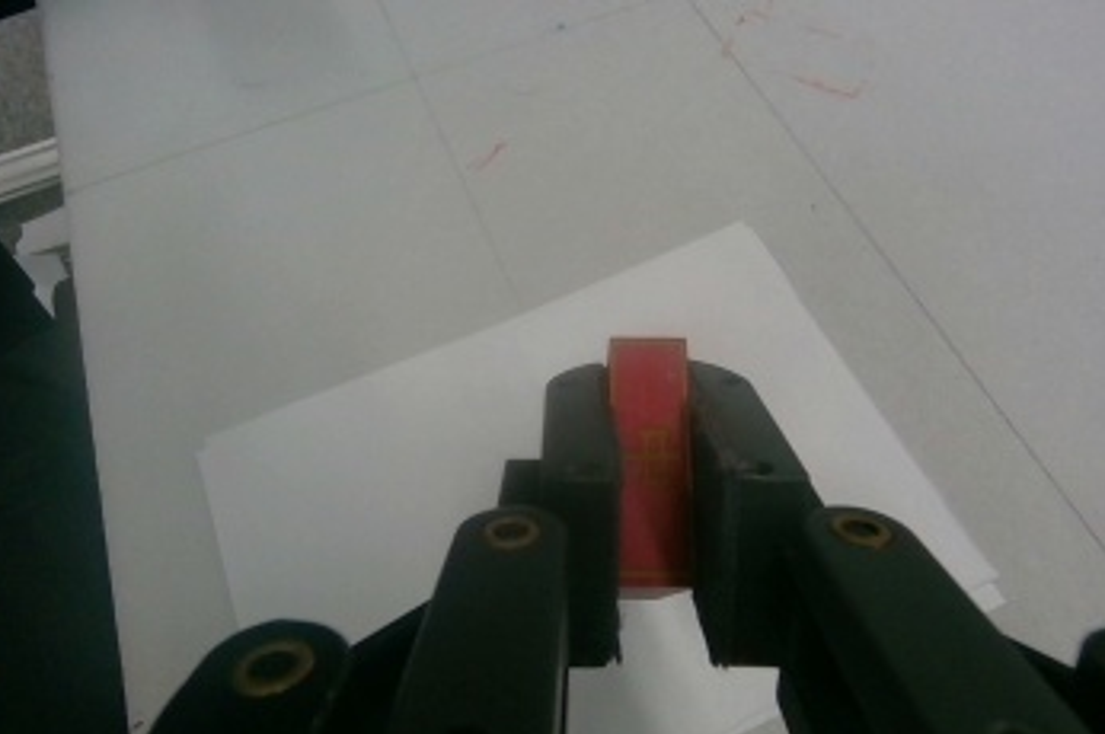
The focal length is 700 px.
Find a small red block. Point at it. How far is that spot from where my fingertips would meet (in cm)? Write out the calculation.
Where the fingertips would meet: pixel (634, 422), depth: about 11.2 cm
Small red block: pixel (646, 464), depth: about 9.2 cm
Ahead = object depth - fingertip depth = 9.2 - 11.2 = -2.0 cm
Right of the fingertips: about 0.0 cm
Down from the fingertips: about 0.4 cm
Total distance = sqrt(ahead^2 + right^2 + down^2) = sqrt((-2.0)^2 + 0.0^2 + 0.4^2) = 2.0 cm
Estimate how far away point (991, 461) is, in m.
0.15
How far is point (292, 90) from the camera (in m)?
0.21
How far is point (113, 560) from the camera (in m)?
0.15
